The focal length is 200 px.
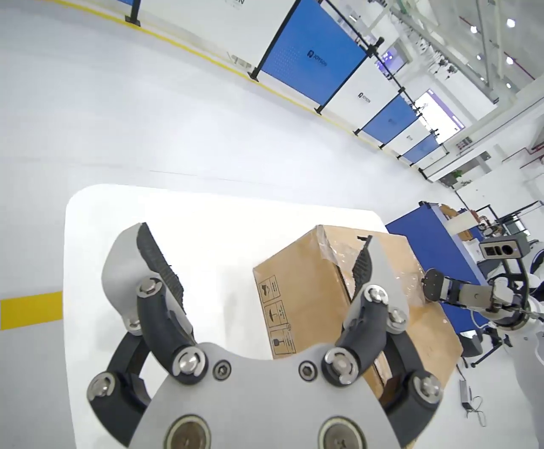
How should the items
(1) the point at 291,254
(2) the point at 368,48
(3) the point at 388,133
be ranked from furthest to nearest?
1. (3) the point at 388,133
2. (2) the point at 368,48
3. (1) the point at 291,254

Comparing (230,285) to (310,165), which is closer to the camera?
(230,285)

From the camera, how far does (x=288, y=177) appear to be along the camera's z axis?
1.918 m

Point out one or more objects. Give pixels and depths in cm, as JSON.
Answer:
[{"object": "box", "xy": [306, 306], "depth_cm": 25.8}]

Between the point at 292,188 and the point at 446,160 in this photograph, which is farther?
the point at 446,160

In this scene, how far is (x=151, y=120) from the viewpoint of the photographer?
1.272m

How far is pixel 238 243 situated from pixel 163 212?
0.135m

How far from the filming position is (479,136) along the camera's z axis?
488.4cm

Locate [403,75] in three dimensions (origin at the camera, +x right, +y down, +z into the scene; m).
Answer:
(3.966, -4.369, 5.463)

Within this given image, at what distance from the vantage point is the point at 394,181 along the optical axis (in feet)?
14.068

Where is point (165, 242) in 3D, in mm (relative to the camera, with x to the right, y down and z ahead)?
(-147, 20, 299)

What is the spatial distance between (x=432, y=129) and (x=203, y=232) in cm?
692.1

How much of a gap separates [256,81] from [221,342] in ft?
10.225

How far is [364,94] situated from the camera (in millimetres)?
3481

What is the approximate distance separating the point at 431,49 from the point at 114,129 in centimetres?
776.5

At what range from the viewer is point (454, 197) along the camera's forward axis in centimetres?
625.6

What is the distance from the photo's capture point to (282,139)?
2221 millimetres

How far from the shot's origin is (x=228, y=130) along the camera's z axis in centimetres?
170.8
